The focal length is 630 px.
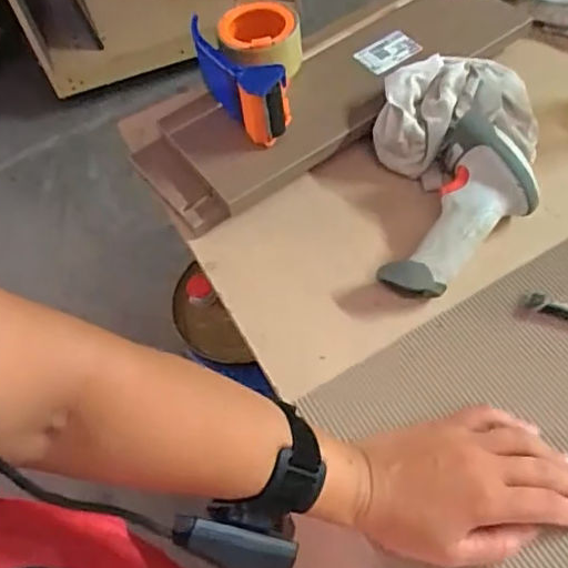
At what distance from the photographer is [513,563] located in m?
0.408

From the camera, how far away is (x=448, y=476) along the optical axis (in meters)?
0.394

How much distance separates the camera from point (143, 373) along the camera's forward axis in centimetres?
31.4

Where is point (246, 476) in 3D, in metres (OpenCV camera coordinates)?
(-0.021, 0.106, 0.357)

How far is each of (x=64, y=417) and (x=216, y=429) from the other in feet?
0.269

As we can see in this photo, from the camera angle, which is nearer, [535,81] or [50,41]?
[535,81]

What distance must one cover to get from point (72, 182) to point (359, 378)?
1340 millimetres

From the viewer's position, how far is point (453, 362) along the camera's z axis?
486 millimetres

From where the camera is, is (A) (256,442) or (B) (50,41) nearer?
(A) (256,442)

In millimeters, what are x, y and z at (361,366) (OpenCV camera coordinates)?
(59, 63, 485)

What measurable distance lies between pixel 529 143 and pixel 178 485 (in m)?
0.424

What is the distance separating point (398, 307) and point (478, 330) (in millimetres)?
63

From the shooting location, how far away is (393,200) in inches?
22.06

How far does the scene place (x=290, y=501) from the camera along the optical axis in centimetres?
37.5

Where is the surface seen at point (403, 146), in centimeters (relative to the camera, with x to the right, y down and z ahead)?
(10.7, -12.3, 55.7)

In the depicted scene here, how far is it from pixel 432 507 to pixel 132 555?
0.264m

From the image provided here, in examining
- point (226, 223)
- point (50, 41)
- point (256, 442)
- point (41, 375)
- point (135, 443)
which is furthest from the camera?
point (50, 41)

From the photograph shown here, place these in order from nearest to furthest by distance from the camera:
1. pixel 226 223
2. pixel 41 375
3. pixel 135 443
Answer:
pixel 41 375, pixel 135 443, pixel 226 223

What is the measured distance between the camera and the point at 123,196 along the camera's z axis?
1575 millimetres

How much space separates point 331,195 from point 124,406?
0.326 meters

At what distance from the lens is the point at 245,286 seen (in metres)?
0.529

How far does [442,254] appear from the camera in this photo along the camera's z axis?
0.491 metres

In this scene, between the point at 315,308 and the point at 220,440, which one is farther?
the point at 315,308
